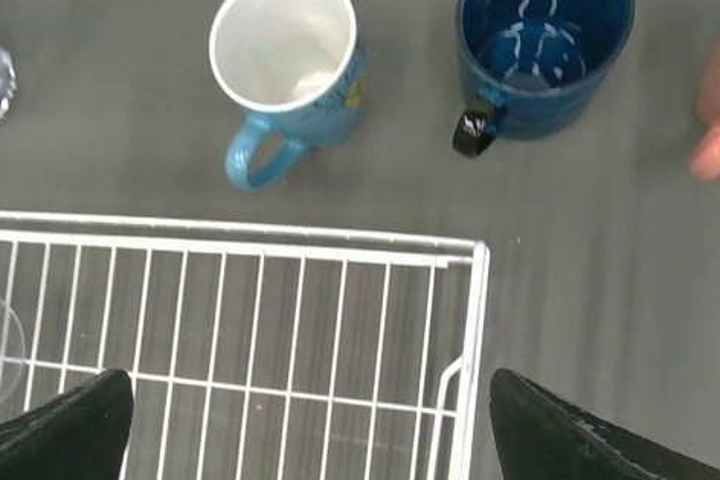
Compared with the dark blue mug @ (546, 2), is the light blue mug @ (286, 51) further right or left in the photo?
A) left
B) right
=> A
If the gripper were moved 15 cm forward, would its fingertips stop short of the dark blue mug @ (546, 2)?
A) Yes
B) No
=> A
